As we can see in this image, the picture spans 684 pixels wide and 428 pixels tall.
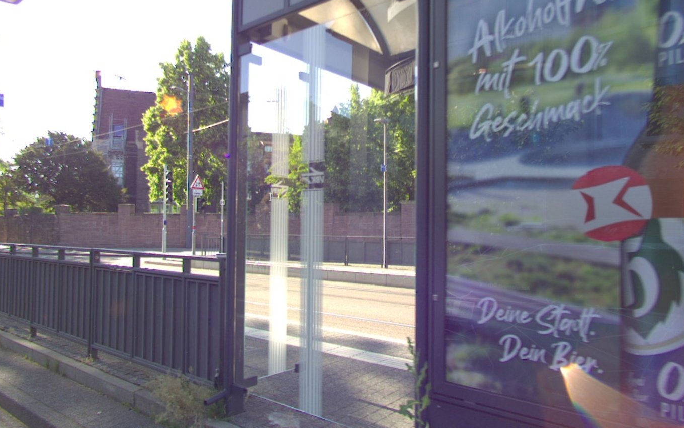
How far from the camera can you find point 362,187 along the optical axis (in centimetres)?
3002

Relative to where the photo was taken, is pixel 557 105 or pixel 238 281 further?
pixel 238 281

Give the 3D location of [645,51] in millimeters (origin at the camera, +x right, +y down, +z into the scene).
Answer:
(1062, -553, 1814)

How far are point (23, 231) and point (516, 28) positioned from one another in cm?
4078

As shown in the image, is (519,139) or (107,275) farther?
(107,275)

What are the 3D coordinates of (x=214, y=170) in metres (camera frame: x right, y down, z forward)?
(-10.18, -3.36, 39.19)

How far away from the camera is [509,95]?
209cm

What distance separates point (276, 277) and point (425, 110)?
1363 cm

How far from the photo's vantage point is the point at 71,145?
45.0 metres

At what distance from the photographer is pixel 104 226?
3090cm

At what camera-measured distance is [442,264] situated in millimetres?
14727

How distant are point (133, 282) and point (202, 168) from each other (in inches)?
999

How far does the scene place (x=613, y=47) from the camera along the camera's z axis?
186 centimetres

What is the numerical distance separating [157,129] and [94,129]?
24.0 meters

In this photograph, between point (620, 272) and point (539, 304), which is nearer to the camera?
point (539, 304)

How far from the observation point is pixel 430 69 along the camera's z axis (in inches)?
87.5

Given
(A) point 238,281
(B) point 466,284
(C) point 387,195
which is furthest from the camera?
(C) point 387,195

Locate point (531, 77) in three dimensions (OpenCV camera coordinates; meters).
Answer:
(0.75, -0.53, 2.04)

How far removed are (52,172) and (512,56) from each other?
47.1m

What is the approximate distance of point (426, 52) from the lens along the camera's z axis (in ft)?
7.40

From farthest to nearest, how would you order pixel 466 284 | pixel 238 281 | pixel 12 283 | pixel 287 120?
pixel 238 281
pixel 466 284
pixel 12 283
pixel 287 120

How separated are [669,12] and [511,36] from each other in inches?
20.9

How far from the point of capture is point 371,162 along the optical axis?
2954cm
